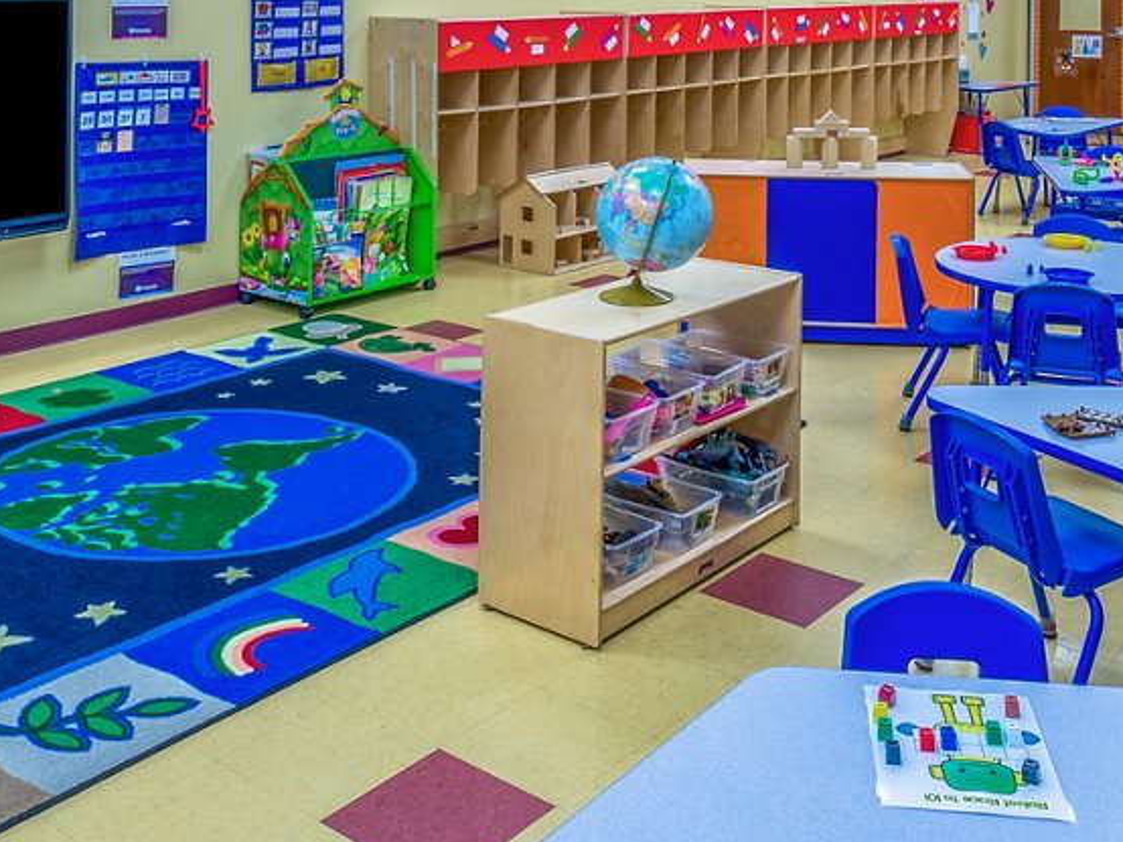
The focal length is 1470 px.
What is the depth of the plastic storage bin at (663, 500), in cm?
434.8
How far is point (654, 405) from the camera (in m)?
4.227
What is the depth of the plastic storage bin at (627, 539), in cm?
407.0
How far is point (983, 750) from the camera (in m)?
1.882
